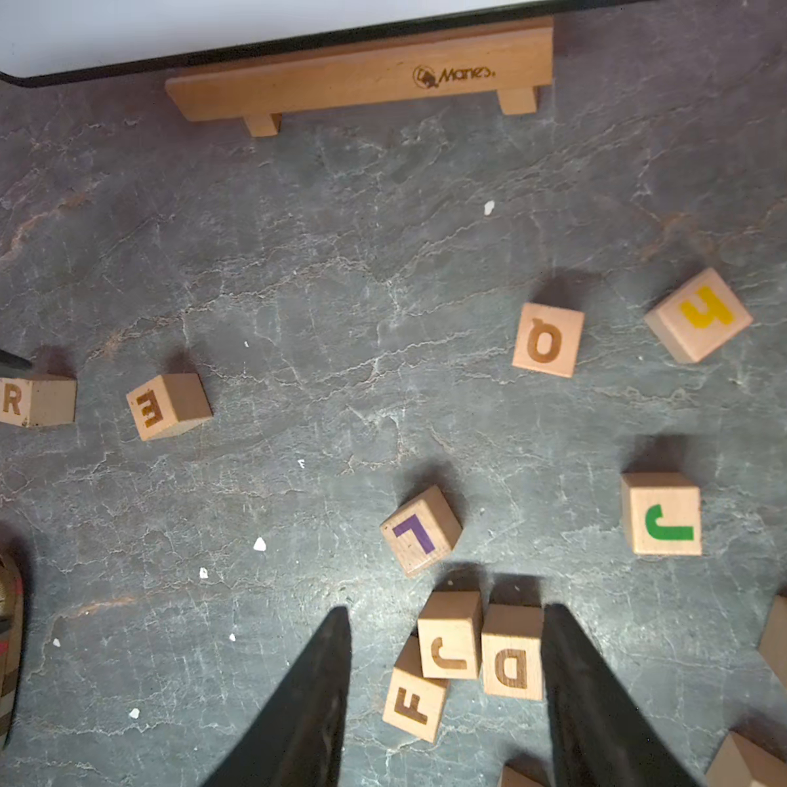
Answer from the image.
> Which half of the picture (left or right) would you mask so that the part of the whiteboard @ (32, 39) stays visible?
right
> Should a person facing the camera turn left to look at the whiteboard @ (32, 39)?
no
